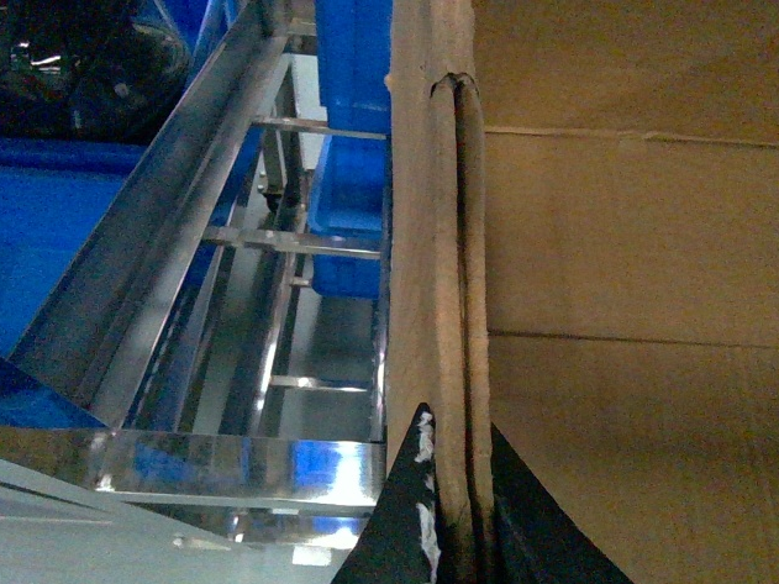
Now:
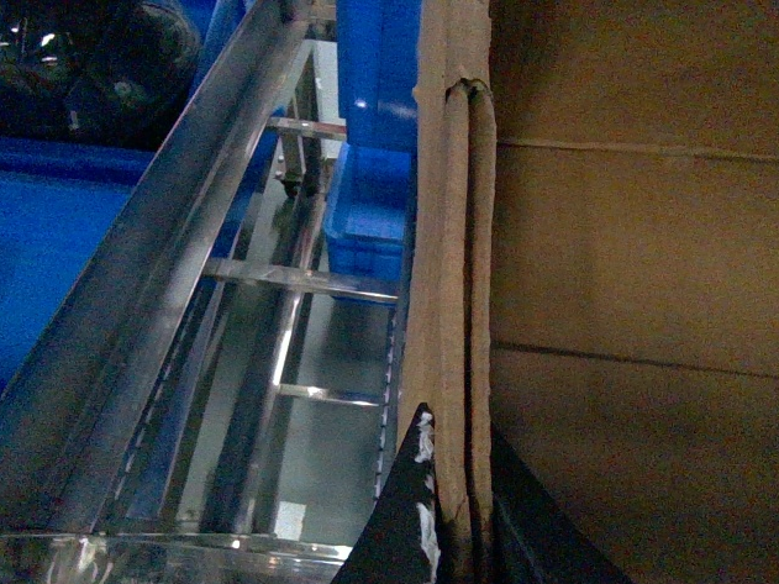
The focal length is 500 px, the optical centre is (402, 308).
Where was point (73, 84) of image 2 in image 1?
[76, 88]
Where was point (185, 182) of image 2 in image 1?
[183, 157]
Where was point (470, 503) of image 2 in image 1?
on the gripper
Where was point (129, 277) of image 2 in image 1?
[138, 229]
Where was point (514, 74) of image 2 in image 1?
hidden
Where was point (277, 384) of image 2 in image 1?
[268, 376]
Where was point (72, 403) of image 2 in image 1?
[96, 322]
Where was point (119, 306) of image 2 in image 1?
[131, 252]
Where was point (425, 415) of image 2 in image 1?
on the gripper
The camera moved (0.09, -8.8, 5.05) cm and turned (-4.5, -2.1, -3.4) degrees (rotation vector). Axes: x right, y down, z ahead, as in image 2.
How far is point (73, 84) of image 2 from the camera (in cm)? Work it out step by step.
In image 1: (76, 88)
Lens distortion: small
With the camera's turn undone = (76, 88) rotated by (4.5, 2.1, 3.4) degrees = (104, 26)
Parallax in y = 26 - 84 = -58 px
Pixels from centre = 26 - 308 = -282 px
Depth = (focal length · move down - pixels from centre · move ahead) / parallax = (500 · (-8.8) - (-282) · 5.05) / (-58) = (-4400 - (-1424.1)) / (-58) = -2975.9 / (-58) = 51.3 cm
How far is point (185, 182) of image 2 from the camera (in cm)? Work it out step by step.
In image 1: (183, 157)
Lens distortion: small
With the camera's turn undone = (183, 157) rotated by (4.5, 2.1, 3.4) degrees = (209, 103)
Parallax in y = 103 - 182 = -79 px
Pixels from centre = 103 - 308 = -205 px
Depth = (focal length · move down - pixels from centre · move ahead) / parallax = (500 · (-8.8) - (-205) · 5.05) / (-79) = (-4400 - (-1035.25)) / (-79) = -3364.75 / (-79) = 42.6 cm
